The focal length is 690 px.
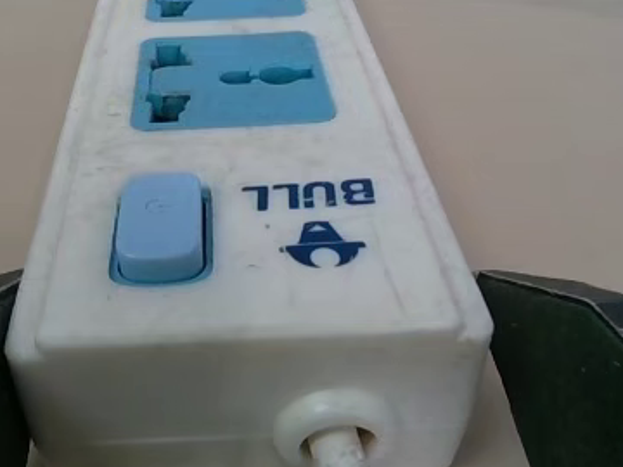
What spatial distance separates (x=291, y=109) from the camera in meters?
0.113

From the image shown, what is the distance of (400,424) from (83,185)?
0.054 m

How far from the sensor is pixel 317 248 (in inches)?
3.46

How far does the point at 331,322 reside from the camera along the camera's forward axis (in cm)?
7.8

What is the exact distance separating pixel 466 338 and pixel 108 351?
0.132 feet

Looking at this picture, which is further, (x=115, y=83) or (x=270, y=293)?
(x=115, y=83)

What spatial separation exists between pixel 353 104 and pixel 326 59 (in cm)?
1.6

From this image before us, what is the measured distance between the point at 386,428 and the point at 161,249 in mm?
36

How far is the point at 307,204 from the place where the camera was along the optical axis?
9.4cm

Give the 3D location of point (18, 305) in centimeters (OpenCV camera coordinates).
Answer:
(-3.5, 0.9, 7.7)

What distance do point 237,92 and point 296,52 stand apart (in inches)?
0.69

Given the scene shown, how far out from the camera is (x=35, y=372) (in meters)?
0.073

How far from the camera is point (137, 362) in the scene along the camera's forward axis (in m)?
0.075

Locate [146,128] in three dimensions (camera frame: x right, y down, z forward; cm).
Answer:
(-2.7, -1.7, 10.7)

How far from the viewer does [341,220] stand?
0.304ft

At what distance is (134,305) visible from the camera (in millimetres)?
77

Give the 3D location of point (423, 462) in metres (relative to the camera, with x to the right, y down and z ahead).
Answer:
(0.015, 0.031, 0.096)

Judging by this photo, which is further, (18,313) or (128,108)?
(128,108)

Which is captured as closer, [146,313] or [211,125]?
[146,313]

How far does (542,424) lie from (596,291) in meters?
0.018

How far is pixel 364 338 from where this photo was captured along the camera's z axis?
7.8 cm
